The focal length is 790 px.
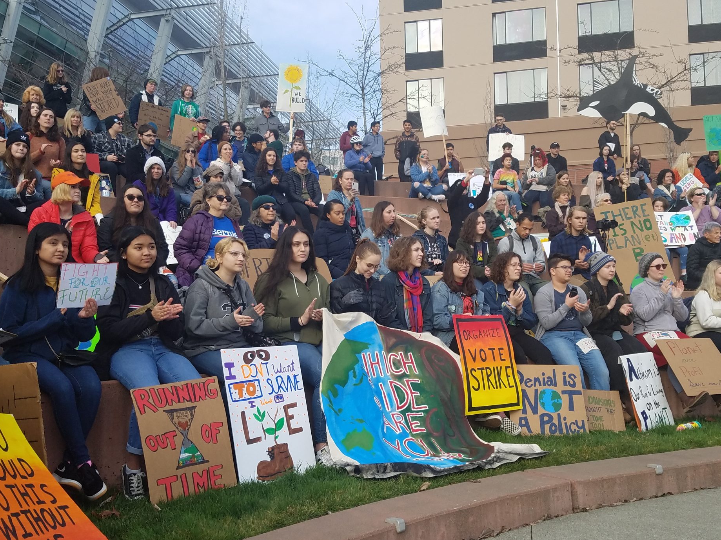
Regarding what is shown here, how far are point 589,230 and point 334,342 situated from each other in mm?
7366

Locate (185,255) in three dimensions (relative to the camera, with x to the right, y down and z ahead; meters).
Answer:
(-1.85, -0.15, 8.57)

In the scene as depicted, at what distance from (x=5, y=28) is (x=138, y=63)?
656 cm

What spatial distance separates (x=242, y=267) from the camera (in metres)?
6.75

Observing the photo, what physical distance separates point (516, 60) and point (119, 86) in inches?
773

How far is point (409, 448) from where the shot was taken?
614 centimetres

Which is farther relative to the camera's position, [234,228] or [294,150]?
[294,150]

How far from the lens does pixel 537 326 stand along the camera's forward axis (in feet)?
27.6

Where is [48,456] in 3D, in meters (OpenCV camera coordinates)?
(-1.94, 1.17, 5.07)

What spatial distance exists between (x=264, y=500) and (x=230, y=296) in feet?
6.95

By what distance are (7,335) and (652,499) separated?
462 centimetres

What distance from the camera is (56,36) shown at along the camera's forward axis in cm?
2719

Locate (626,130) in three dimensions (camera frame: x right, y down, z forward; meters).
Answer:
(5.14, -2.70, 15.08)

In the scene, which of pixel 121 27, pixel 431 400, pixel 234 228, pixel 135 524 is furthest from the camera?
pixel 121 27

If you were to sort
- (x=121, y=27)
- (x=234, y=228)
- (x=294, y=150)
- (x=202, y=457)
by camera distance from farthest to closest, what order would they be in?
(x=121, y=27) > (x=294, y=150) > (x=234, y=228) > (x=202, y=457)

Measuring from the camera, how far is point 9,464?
3.80 meters

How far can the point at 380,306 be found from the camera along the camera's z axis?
7.43m

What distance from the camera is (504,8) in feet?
125

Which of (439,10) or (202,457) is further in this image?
(439,10)

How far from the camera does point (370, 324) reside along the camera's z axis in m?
6.89

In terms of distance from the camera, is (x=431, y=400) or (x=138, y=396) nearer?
(x=138, y=396)

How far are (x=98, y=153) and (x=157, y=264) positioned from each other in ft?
19.8

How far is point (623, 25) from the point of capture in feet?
119
